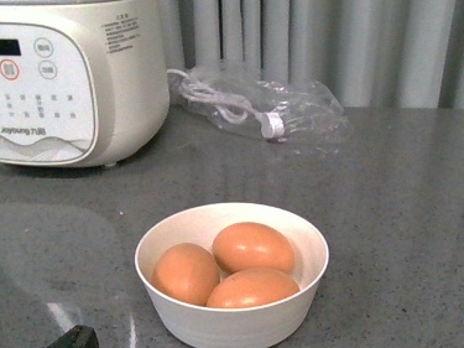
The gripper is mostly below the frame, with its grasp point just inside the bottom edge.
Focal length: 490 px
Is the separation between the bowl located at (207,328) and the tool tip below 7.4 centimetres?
no
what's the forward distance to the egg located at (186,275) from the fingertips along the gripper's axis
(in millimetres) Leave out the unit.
164
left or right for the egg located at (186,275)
left
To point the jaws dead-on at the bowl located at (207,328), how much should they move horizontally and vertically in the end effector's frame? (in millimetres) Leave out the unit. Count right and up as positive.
[-31, -113]
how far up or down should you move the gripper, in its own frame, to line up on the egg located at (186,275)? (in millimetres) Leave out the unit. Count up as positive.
-100
